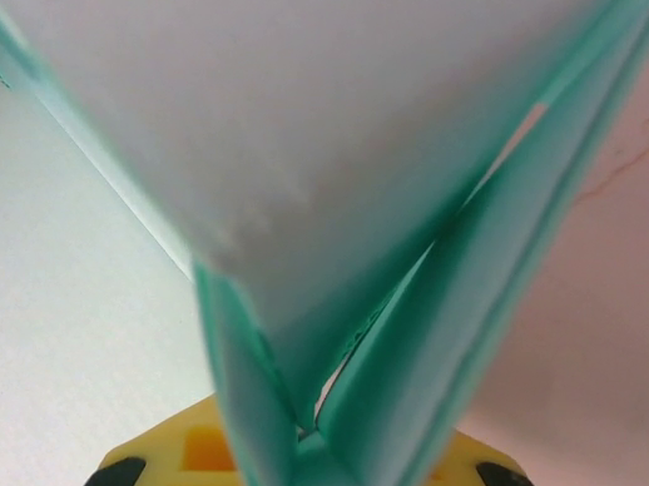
Prompt: Identify the one closer to the camera: the paper box seen at <317, 90> or the spot at pixel <619, 297>.
Response: The spot at pixel <619, 297> is nearer the lens.

Prompt: Of the two, the spot at pixel <629, 287> and the spot at pixel <18, 296>, which one is farther back?
Response: That's the spot at pixel <18, 296>.

Prompt: how far between the spot at pixel <385, 58> and the paper box seen at <317, 90>
Response: 2.2 centimetres

Prompt: Find the depth of the spot at pixel <385, 58>.
Response: The spot at pixel <385, 58> sits about 14.7 centimetres away.

